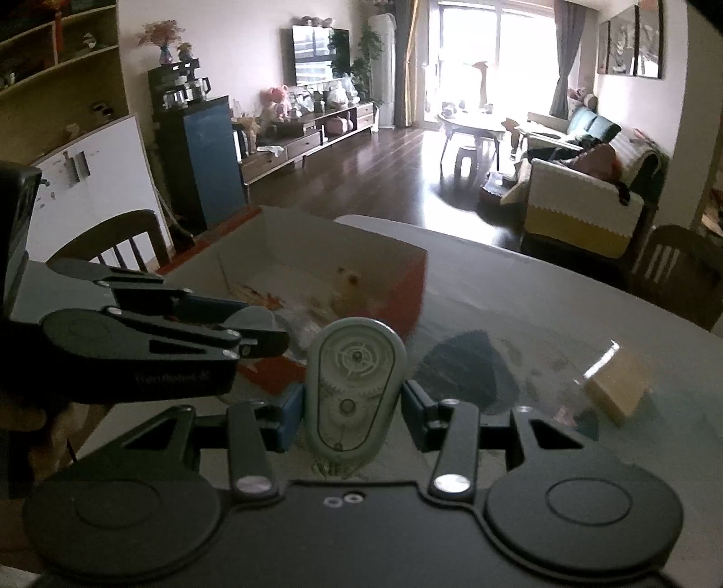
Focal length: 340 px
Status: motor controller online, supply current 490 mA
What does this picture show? A dark gripper holds a rounded, see-through device with gears inside above a table, with a living room in the background.
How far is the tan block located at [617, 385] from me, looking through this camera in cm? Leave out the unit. 32.3
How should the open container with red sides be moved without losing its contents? Keep it level and support it from both sides so nothing tips out.
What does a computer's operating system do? It manages the hardware and lets other programs run.
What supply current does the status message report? 490 mA
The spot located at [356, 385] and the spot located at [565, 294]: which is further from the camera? spot located at [565, 294]
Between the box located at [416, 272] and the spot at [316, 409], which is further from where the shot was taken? box located at [416, 272]
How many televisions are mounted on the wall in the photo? One television
